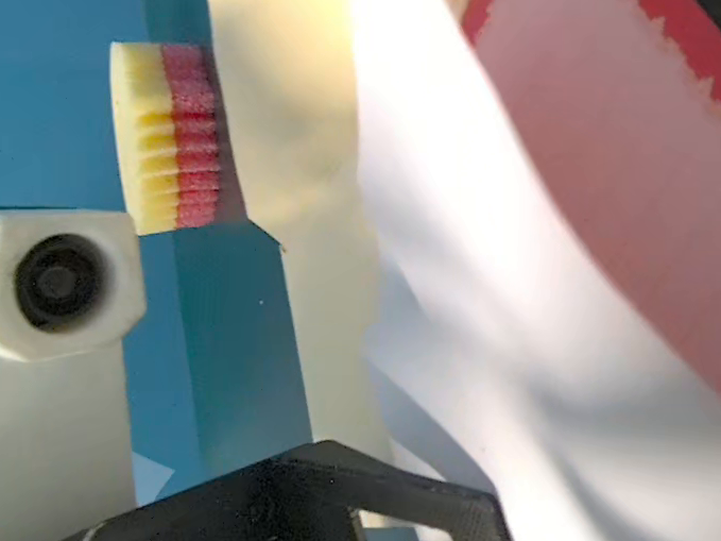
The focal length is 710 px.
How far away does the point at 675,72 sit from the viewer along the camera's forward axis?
9.7cm

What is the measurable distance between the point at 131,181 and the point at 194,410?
0.241 m

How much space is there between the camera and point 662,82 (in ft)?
0.328

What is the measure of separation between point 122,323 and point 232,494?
0.053m

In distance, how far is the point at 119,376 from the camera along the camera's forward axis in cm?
19.4

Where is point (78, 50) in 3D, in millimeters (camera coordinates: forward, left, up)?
(620, 201, 158)

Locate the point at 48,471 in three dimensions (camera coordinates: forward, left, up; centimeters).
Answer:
(18.7, 6.5, -4.1)

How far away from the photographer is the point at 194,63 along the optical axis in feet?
1.377

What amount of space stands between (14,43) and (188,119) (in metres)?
0.268

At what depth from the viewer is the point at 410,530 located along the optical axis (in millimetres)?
205

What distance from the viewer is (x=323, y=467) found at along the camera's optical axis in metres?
0.202

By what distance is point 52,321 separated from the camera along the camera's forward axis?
0.597 ft

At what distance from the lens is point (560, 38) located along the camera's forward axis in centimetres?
11.9

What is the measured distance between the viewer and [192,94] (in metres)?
0.411

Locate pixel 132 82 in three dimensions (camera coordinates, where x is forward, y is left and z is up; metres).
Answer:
(0.407, 0.108, 0.090)
